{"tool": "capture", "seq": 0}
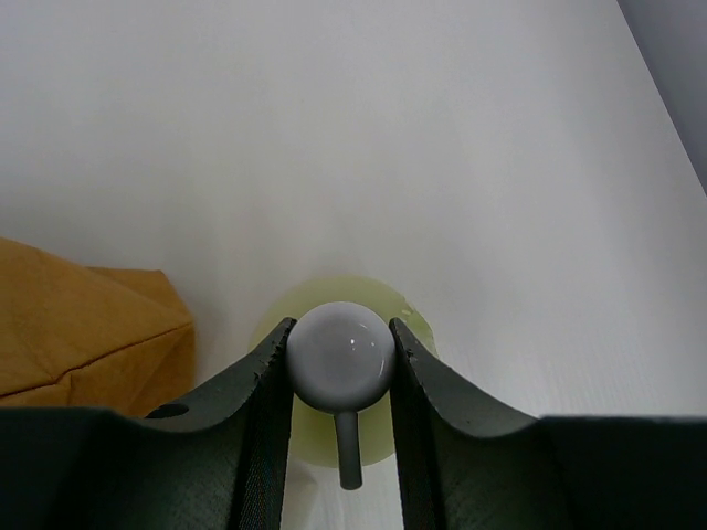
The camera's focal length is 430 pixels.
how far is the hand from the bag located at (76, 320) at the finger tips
12 centimetres.

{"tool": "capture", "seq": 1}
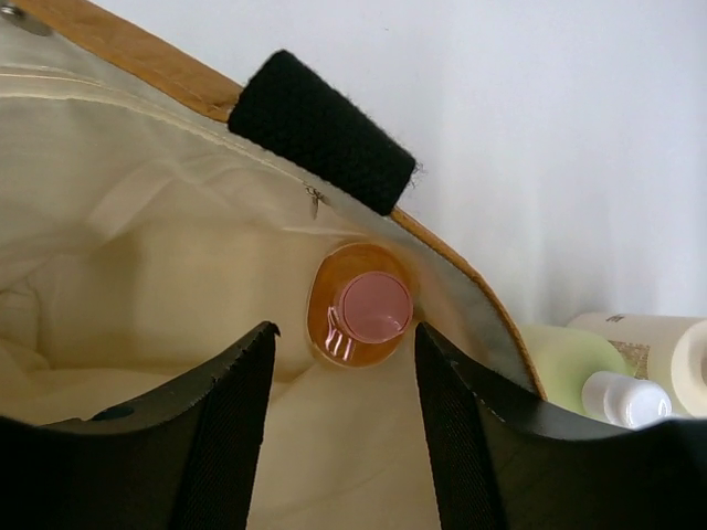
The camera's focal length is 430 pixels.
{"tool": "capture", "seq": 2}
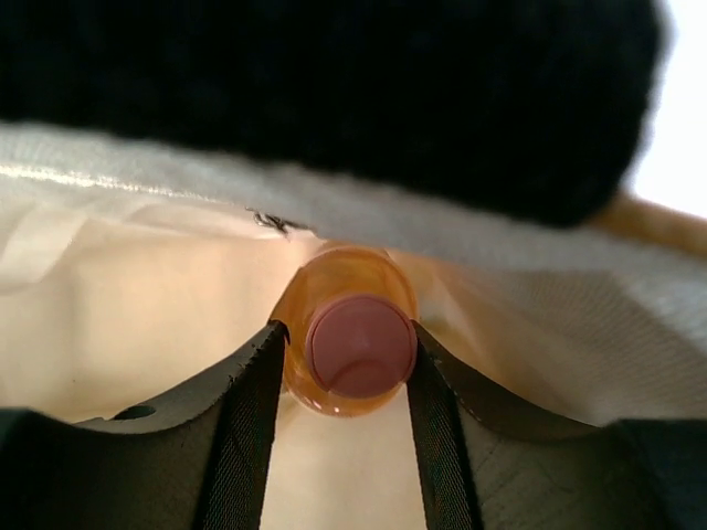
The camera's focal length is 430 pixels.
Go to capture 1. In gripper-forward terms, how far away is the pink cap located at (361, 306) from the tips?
2 centimetres.

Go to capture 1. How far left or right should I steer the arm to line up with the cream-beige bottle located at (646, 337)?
21 centimetres to the right.

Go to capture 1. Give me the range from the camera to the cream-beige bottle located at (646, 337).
30 centimetres.

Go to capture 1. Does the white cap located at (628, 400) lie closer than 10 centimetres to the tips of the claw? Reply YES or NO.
NO.

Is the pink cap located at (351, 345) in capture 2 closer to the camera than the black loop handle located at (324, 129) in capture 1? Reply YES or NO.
NO.

